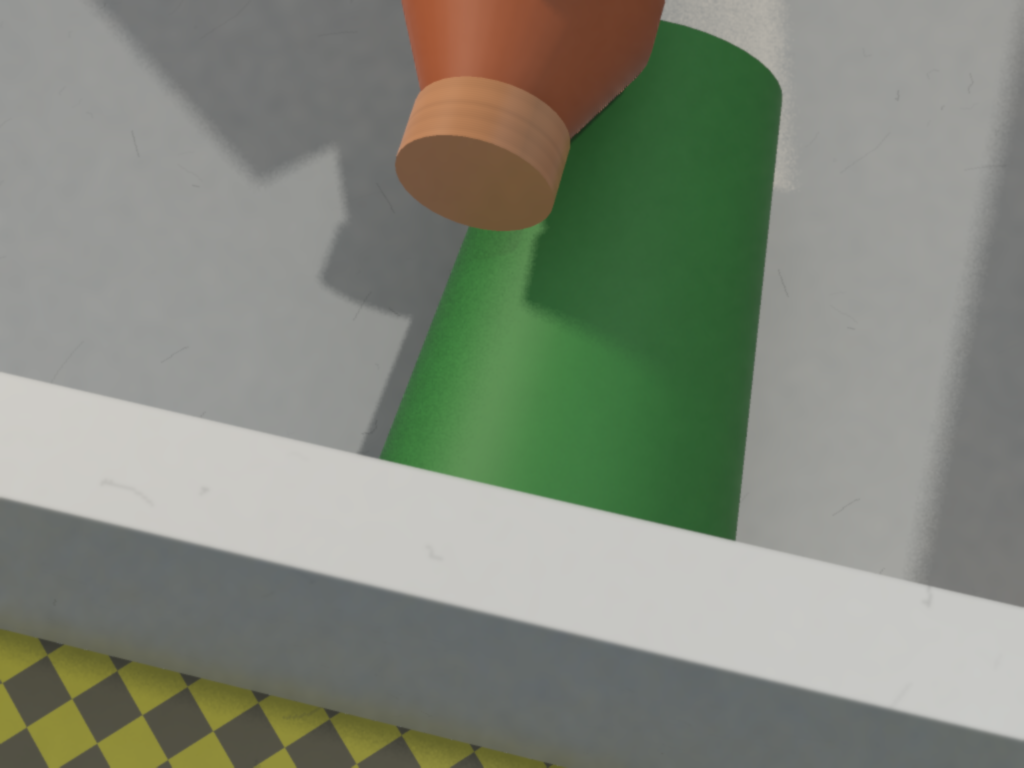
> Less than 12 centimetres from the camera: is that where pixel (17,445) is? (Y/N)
N
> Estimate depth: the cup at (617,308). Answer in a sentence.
The estimated depth of the cup at (617,308) from the camera is 36.6 centimetres.
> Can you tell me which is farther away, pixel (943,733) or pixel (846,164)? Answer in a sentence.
Seen from the camera, of pixel (943,733) and pixel (846,164) the further one is pixel (846,164).
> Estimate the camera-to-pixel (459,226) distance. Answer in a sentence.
Pixel (459,226) is at a depth of 44.9 centimetres.
